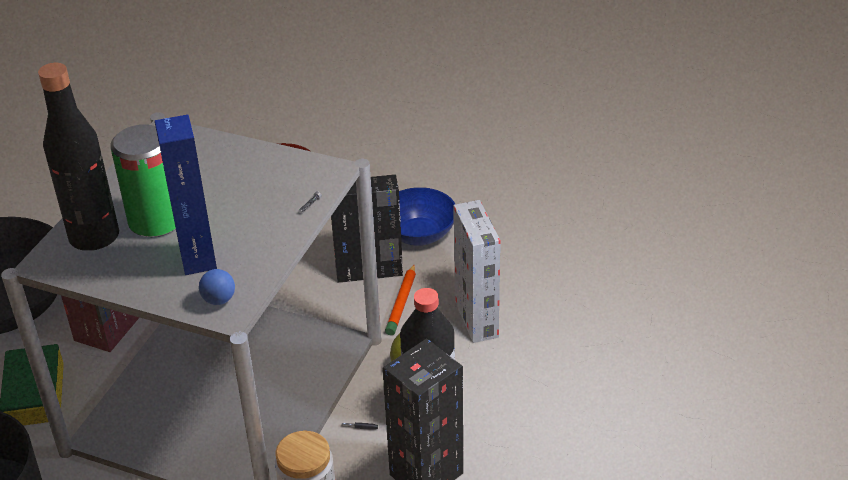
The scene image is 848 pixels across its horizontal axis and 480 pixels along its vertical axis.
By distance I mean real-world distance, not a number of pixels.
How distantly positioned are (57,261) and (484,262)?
55.6 centimetres

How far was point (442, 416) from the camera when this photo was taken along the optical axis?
155.0cm

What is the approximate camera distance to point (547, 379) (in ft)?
5.824

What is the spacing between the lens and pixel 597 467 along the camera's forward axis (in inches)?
65.27

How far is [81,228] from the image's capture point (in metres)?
1.496

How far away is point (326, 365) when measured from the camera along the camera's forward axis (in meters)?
1.789

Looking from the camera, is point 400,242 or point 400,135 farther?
point 400,135

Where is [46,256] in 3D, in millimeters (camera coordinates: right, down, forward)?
(-440, 19, 1513)

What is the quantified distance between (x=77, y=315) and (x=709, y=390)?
875mm

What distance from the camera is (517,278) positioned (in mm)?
1930

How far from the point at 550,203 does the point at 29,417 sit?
33.51 inches

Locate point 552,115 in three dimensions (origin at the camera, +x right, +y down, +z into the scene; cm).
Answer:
(22.2, -21.5, 224.1)

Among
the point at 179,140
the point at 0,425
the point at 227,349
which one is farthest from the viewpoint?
the point at 227,349

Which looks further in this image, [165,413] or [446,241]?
[446,241]

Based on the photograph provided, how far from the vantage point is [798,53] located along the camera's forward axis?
93.22 inches

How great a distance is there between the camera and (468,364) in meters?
1.800

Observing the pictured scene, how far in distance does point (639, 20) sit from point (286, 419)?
45.60 inches
